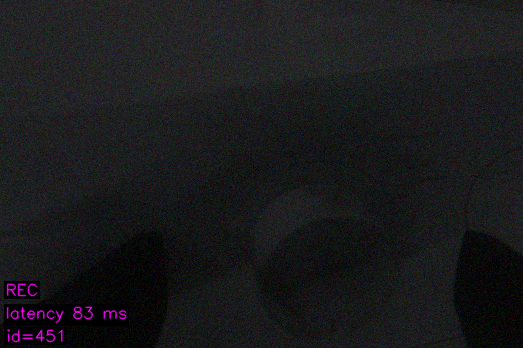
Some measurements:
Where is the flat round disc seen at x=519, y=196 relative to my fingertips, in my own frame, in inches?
Right by 2.5 inches, up by 0.2 inches and forward by 1.0 inches

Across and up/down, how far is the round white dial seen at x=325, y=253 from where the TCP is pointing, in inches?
Right by 0.2 inches and up by 0.2 inches

